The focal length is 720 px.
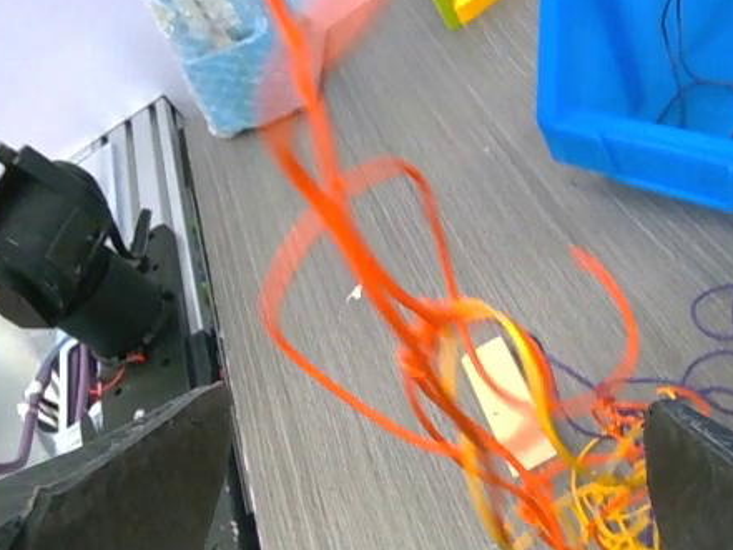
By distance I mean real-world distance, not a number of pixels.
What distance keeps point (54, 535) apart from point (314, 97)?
21.91 inches

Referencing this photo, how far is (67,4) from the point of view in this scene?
2.257ft

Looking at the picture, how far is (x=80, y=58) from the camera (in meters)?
0.722

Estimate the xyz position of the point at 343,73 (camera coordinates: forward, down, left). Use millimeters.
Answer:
(623, -168, 17)

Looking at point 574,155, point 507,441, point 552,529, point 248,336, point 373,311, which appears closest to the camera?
point 552,529

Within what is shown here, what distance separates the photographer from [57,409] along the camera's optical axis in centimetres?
53.9

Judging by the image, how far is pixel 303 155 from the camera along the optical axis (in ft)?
1.900

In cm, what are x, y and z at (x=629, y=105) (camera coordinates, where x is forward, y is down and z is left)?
(41.1, -9.9, -15.3)

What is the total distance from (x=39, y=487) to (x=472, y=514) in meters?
0.266

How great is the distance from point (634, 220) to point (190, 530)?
318mm

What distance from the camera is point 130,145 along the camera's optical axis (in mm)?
739

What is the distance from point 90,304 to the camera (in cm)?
47.5

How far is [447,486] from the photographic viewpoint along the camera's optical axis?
34.5 centimetres

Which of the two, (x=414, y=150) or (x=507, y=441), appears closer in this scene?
(x=507, y=441)

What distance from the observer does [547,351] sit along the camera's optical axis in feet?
1.185

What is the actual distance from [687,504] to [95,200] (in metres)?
0.418

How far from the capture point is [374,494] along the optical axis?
36.4 cm

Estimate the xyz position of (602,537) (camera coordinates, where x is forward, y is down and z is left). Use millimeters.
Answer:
(290, 112, -101)

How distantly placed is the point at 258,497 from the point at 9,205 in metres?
0.216

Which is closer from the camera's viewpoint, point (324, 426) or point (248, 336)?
point (324, 426)

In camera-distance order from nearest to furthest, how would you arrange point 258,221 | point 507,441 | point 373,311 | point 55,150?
point 507,441 < point 373,311 < point 258,221 < point 55,150

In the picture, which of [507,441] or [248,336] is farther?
[248,336]
